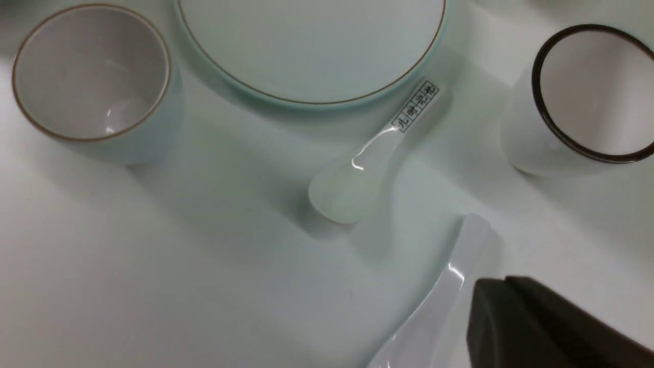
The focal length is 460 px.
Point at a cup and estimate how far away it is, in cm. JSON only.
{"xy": [578, 129], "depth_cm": 29.9}
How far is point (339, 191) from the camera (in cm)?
29.3
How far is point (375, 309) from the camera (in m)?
0.28
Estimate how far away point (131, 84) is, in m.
0.29
